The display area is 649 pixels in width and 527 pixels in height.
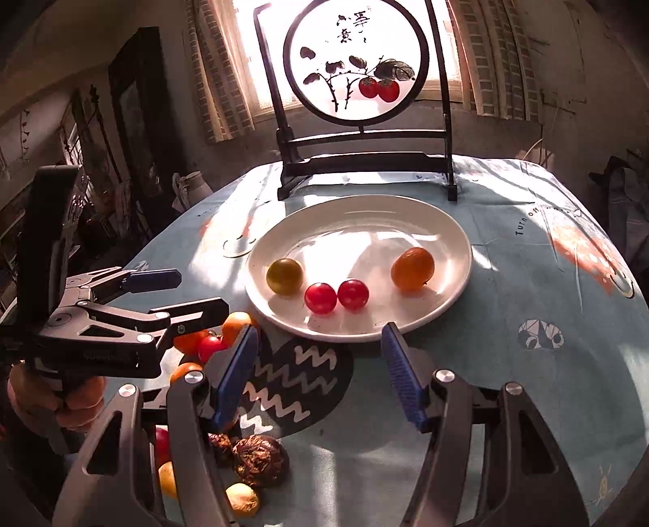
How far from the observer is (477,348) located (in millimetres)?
174

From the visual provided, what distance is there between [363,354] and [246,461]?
0.429 feet

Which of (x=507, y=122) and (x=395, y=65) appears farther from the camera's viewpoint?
(x=507, y=122)

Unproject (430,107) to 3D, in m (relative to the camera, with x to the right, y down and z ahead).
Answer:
(0.456, -0.657, 0.820)

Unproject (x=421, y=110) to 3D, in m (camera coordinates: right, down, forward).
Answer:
(0.419, -0.647, 0.846)

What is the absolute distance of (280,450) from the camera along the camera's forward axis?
13.7 centimetres

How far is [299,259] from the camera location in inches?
12.65

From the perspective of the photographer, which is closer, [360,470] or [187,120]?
[360,470]

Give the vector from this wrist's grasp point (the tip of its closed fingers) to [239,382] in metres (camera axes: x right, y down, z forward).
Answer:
(-0.034, 0.010, -0.041)

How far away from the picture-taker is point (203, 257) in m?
0.38

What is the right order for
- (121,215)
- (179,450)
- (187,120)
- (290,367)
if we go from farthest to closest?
(121,215)
(187,120)
(290,367)
(179,450)

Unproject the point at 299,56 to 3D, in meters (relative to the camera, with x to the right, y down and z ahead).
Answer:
(-0.046, -0.437, 0.387)

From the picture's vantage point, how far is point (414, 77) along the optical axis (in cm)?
31.9

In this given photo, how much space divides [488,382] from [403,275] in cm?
12.5

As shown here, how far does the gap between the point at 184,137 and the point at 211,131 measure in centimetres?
52.4

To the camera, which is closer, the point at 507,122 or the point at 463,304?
the point at 463,304

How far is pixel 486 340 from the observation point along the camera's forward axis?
0.18 metres

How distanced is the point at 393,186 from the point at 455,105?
696mm

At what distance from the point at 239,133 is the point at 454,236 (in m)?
1.20

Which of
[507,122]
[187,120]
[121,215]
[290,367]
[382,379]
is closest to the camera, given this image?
[382,379]

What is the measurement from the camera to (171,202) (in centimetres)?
145.9

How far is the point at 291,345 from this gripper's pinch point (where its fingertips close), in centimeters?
10.8

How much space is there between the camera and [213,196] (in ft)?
2.00

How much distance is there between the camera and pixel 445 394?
65 mm

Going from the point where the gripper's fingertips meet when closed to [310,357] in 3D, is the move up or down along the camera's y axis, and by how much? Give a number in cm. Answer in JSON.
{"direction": "down", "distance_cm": 4.6}

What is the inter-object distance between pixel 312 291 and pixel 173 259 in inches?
12.16

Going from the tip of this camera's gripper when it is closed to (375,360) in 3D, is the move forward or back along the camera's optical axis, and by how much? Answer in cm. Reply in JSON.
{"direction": "forward", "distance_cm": 6.8}
